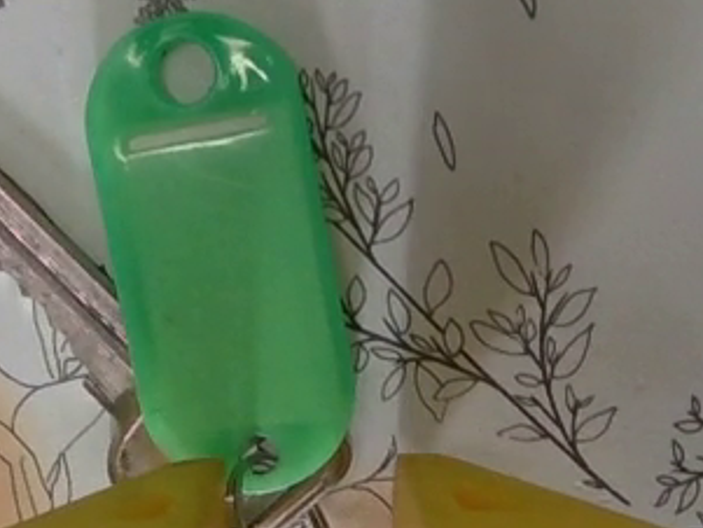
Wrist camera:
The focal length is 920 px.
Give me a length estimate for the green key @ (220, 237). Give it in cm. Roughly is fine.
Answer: 5 cm
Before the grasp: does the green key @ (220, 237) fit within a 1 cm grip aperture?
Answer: no
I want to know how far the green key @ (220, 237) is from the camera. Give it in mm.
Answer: 89 mm
